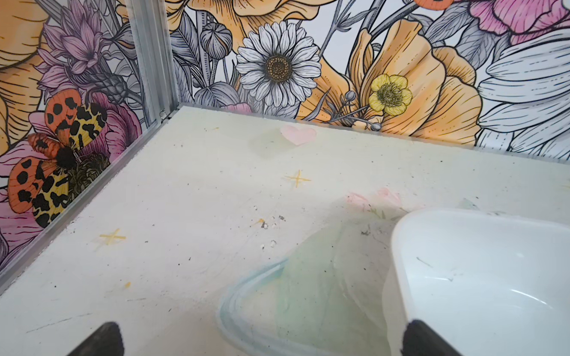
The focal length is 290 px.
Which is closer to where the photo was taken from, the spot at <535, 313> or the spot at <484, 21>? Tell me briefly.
I'd say the spot at <535, 313>.
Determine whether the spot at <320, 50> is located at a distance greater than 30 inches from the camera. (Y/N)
N
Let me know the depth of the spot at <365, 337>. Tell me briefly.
Roughly 8.2 inches from the viewpoint.
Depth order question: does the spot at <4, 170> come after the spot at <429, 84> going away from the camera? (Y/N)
N
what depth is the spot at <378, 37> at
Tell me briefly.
It's 15.5 inches away.
